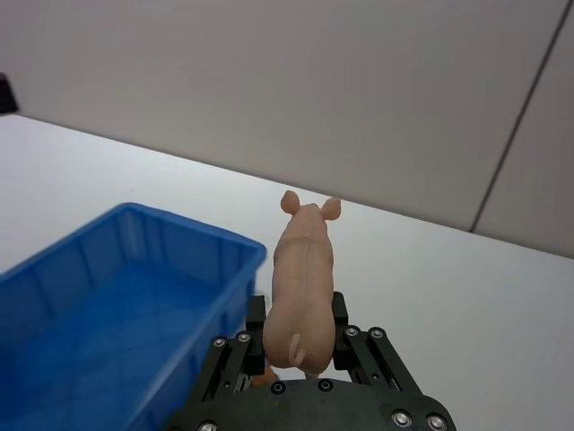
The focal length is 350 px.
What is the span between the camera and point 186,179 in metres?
0.60

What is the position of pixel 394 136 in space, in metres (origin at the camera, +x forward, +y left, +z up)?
(0.506, -0.156, 0.113)

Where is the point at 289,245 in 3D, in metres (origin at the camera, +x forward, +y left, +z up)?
(0.166, -0.002, -0.014)

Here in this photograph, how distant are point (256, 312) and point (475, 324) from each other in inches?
12.25

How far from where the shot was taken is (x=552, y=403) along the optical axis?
0.30 m

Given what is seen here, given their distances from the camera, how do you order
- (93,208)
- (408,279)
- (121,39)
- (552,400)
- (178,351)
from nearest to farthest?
(178,351) < (552,400) < (408,279) < (93,208) < (121,39)

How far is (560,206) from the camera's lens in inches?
18.27

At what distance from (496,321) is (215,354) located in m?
0.35

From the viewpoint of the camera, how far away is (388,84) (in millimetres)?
475

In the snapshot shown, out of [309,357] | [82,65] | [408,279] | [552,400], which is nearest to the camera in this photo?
[309,357]

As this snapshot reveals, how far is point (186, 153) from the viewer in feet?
2.19

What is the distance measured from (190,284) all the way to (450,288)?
0.30 m

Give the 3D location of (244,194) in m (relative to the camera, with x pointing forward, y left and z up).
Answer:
(0.567, 0.066, 0.034)

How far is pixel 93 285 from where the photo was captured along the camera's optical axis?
1.201 ft

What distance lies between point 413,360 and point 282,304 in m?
0.24

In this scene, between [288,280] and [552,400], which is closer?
[288,280]

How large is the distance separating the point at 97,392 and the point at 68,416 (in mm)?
23

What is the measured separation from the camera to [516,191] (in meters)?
0.48

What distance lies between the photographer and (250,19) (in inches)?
19.79

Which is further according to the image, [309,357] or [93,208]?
[93,208]

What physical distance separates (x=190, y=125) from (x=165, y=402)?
494mm

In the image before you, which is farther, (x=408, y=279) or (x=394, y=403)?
(x=408, y=279)

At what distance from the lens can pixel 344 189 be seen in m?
0.58
